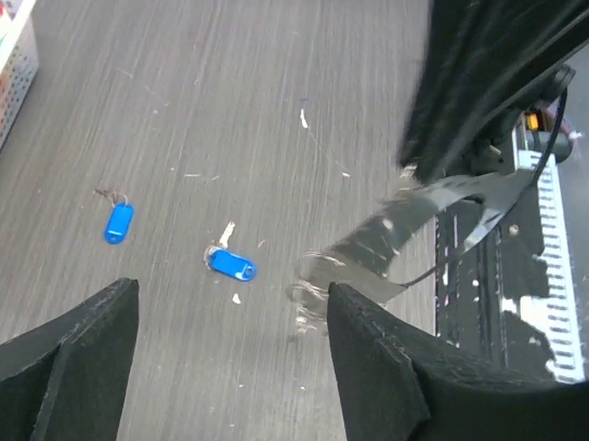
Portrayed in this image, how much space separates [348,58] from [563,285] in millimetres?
355

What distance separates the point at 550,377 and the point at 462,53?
0.406 metres

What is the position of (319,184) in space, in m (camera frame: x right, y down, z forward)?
(0.026, -0.040, 0.524)

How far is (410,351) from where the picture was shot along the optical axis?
0.293 feet

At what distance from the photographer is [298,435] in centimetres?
40.6

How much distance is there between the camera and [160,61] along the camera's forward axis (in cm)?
59.8

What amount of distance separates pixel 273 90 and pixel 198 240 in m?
0.220

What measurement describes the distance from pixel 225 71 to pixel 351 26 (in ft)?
0.594

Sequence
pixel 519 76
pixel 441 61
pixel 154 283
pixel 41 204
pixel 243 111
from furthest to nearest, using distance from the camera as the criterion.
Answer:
pixel 243 111, pixel 41 204, pixel 154 283, pixel 519 76, pixel 441 61

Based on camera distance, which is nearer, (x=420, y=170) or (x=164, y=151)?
(x=420, y=170)

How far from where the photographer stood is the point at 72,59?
0.594 meters

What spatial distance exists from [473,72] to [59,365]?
0.122 m

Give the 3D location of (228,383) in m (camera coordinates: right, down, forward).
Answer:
(-0.061, 0.150, 0.422)

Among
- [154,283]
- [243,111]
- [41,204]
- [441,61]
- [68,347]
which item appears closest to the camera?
[68,347]

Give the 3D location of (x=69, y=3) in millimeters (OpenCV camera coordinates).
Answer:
(-323, -313, 643)

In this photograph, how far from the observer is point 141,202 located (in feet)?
1.649

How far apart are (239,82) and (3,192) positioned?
310 millimetres

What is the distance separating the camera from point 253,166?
53.0 centimetres

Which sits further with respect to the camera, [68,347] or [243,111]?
[243,111]

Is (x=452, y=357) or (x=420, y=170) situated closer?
(x=452, y=357)

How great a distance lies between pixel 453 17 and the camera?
12.6cm

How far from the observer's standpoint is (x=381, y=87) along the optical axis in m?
0.592

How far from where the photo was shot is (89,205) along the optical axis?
49.7cm
